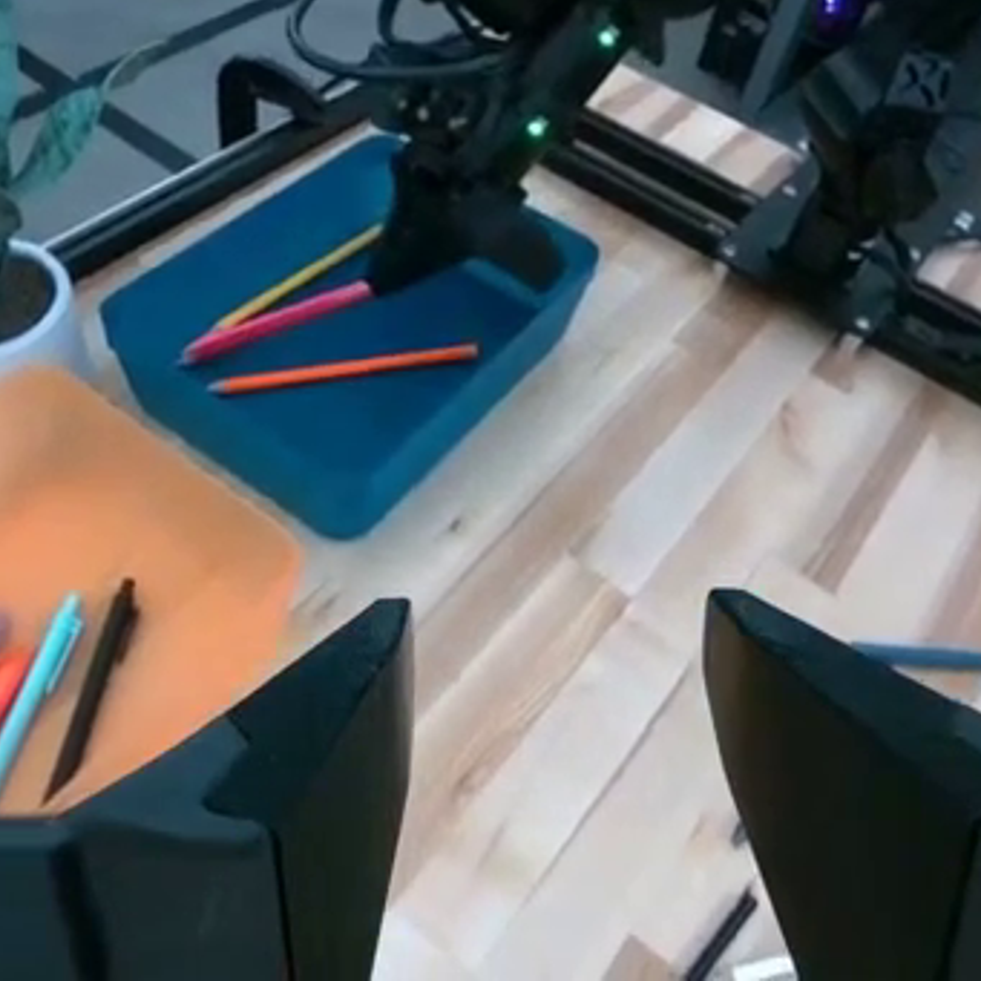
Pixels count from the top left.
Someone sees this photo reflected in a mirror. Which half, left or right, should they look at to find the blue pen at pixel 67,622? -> right
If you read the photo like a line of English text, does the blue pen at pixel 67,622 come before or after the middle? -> before
